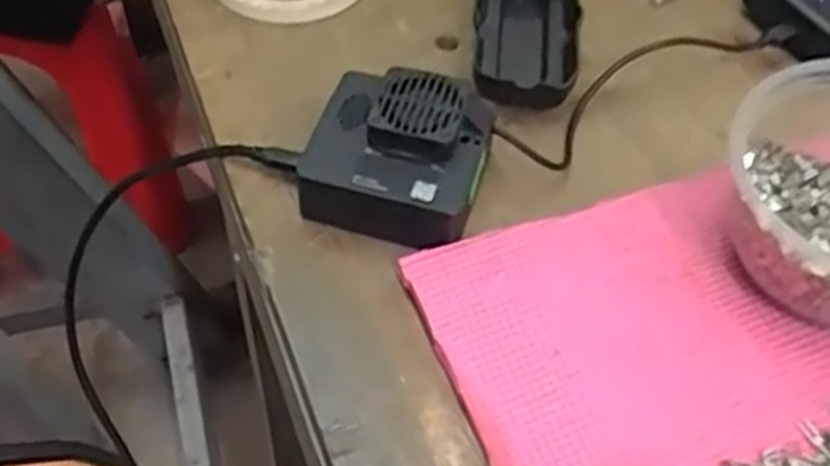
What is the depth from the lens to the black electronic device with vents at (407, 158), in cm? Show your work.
Edges: (313, 129), (482, 176)
Physical size across the view: about 8.2 cm
Size in pixels = sqrt((482 - 313)^2 + (176 - 129)^2) = 175 px
Focal length: about 920 px
Distance from the camera = focal length * physical size / size in pixels = 920 * 8.2 / 175 = 43.1 cm
